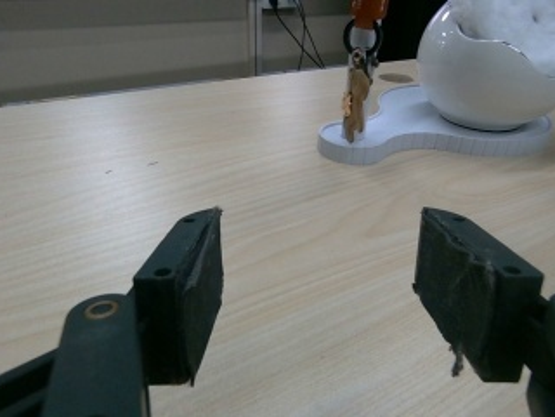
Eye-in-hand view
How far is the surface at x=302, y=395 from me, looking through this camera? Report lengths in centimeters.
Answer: 14 cm
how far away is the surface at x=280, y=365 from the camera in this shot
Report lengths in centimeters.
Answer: 15 cm
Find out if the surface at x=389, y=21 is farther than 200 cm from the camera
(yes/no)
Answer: no
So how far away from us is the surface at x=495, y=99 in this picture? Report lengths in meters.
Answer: 0.29 m
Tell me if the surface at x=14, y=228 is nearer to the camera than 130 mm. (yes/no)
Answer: no
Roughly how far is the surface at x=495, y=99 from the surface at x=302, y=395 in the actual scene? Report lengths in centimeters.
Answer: 27 cm
